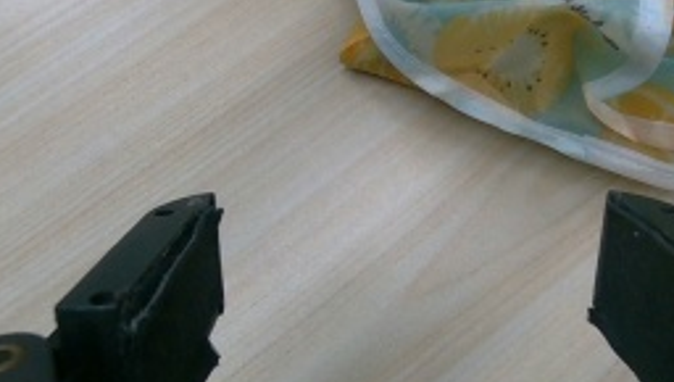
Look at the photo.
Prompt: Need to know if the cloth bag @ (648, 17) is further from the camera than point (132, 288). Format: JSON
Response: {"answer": true}

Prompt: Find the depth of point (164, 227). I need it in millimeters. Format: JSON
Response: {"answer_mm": 88}

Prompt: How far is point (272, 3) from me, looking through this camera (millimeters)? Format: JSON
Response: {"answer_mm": 205}

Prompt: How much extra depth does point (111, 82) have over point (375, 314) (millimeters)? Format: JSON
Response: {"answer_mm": 35}

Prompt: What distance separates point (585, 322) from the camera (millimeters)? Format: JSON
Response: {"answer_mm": 156}

